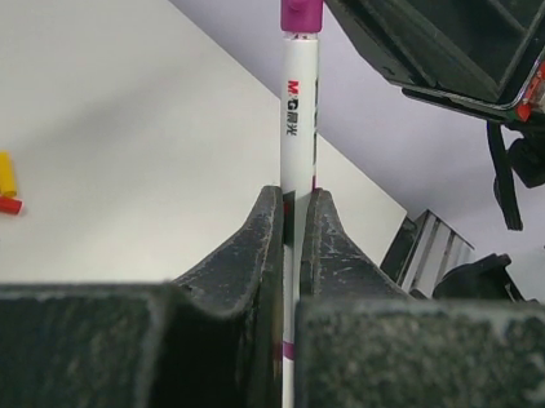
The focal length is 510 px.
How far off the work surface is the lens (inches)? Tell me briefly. The camera is at 13.9 inches.
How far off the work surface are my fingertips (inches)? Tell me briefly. The drop is 10.7 inches.
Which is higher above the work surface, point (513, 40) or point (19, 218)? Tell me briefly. Point (513, 40) is higher.
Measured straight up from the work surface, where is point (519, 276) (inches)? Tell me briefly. Its height is 6.4 inches.
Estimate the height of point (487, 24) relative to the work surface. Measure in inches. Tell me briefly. It's 13.1 inches up.
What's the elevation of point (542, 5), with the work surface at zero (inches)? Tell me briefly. Its height is 13.6 inches.
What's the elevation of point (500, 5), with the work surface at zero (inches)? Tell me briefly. Its height is 13.4 inches.
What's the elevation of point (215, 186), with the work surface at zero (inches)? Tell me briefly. It's 0.0 inches up.
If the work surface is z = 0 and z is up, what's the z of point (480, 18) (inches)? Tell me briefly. Its height is 13.1 inches.
